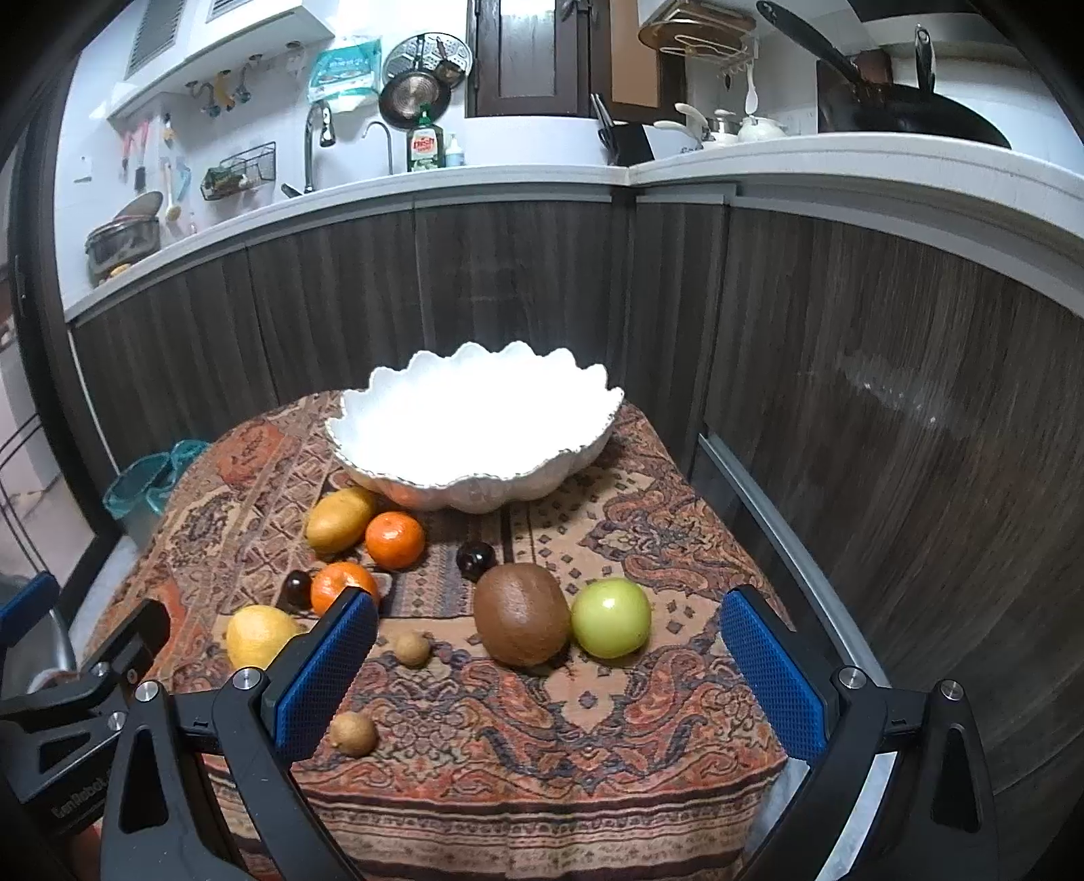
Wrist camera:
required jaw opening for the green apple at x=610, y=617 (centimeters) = 5
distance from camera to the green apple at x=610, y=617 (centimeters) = 22
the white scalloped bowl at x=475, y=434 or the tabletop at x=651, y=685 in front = tabletop
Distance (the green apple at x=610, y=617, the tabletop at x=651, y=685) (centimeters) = 5
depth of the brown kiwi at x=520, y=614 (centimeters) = 21
